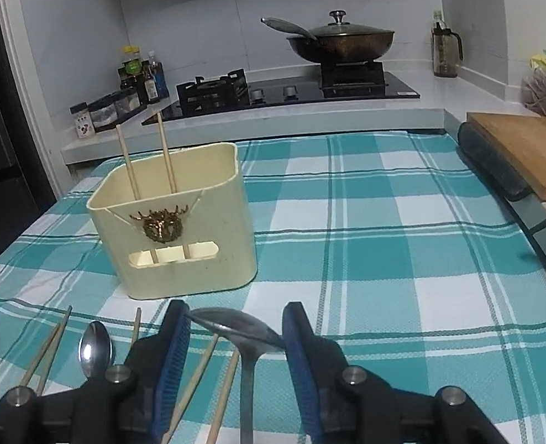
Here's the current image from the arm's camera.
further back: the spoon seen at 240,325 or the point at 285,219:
point at 285,219
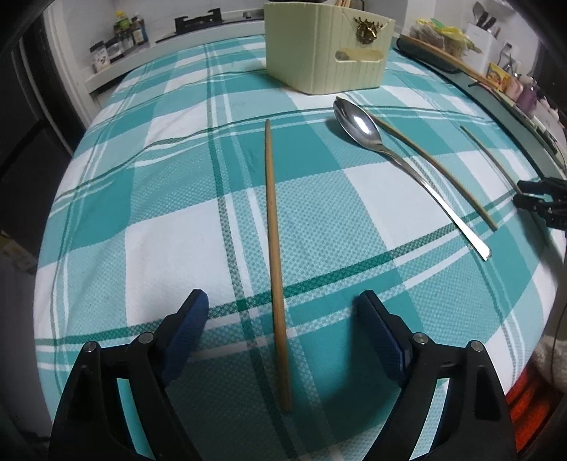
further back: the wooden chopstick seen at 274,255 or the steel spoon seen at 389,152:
steel spoon
